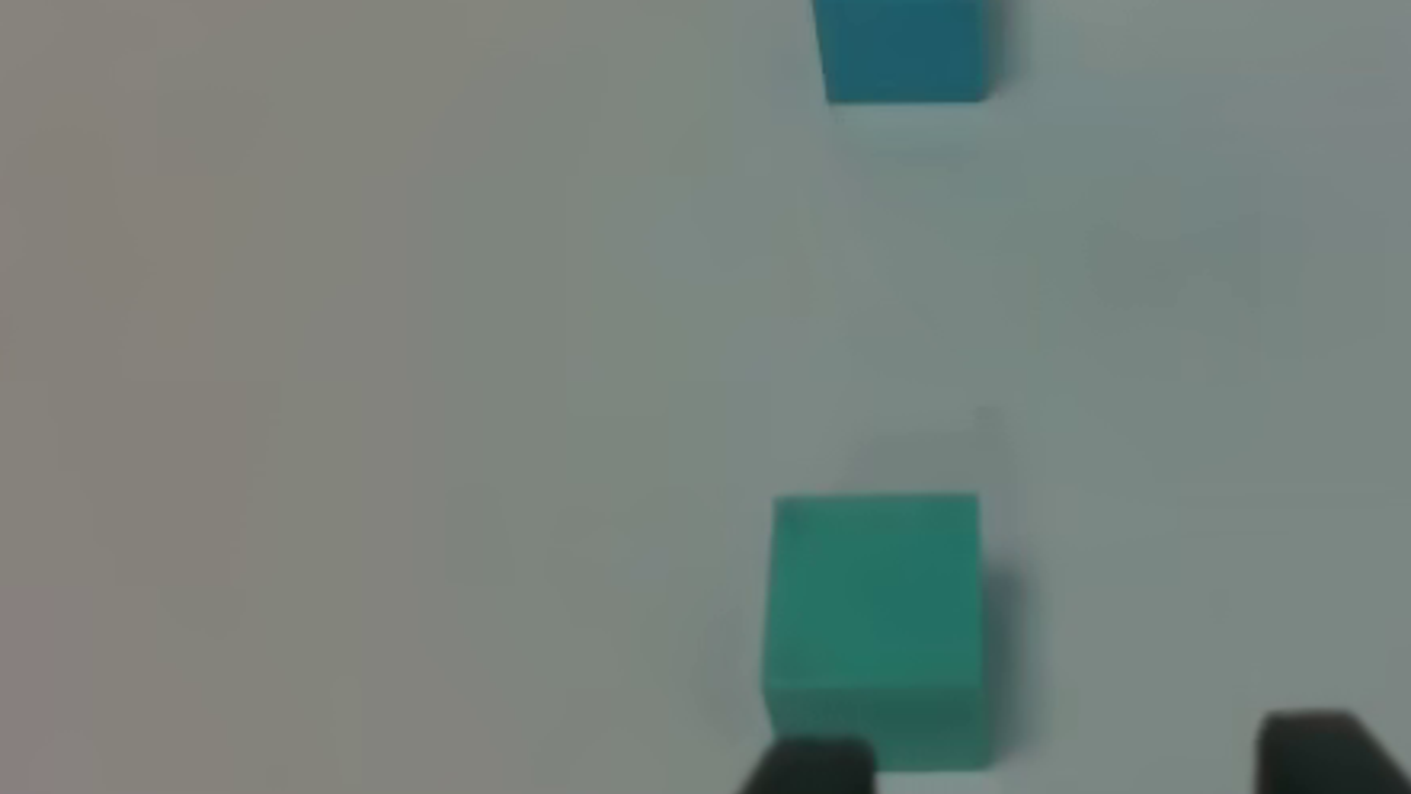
(1) Jaw opening for the teal block? Give it in mm. Leave out the unit.
Solution: 41
(2) camera to the teal block distance pls
Give it in mm. Leave out the unit.
Solution: 352
